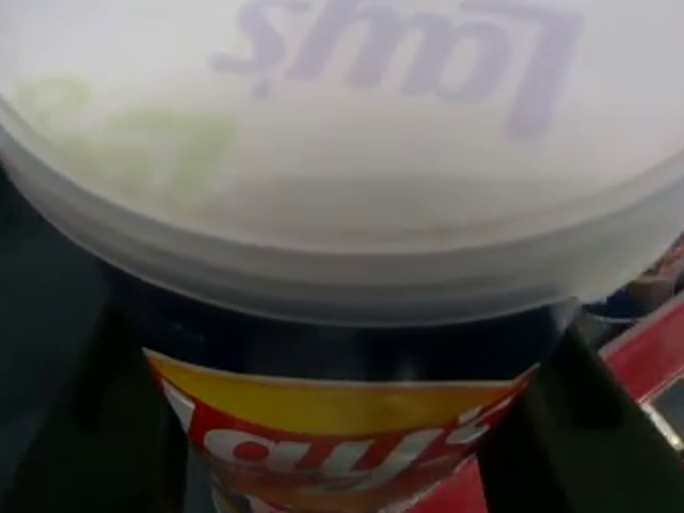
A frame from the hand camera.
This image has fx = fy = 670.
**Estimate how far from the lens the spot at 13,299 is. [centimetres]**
Around 39.0 centimetres.

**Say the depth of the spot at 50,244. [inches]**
Around 16.9 inches.

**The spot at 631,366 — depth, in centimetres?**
Around 33.4 centimetres.

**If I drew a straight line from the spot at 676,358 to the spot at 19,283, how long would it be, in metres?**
Around 0.378 metres.

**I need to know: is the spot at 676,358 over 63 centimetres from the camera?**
No.

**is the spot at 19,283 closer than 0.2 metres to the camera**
No.

